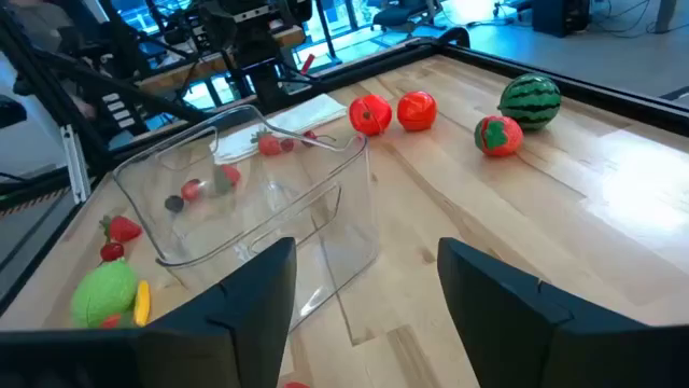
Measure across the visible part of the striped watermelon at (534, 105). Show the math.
Physical size: about 6.0 cm
Edge pixels: (511, 82), (549, 120)
Size in pixels = sqrt((549 - 511)^2 + (120 - 82)^2) = 54 px
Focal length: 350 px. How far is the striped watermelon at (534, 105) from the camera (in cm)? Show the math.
Depth = focal length * physical size / size in pixels = 350 * 6.0 / 54 = 38.9 cm
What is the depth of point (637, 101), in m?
0.370
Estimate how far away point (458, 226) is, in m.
0.315
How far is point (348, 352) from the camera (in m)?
0.244
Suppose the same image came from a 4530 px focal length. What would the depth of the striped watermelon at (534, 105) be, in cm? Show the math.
Depth = focal length * physical size / size in pixels = 4530 * 6.0 / 54 = 503.3 cm
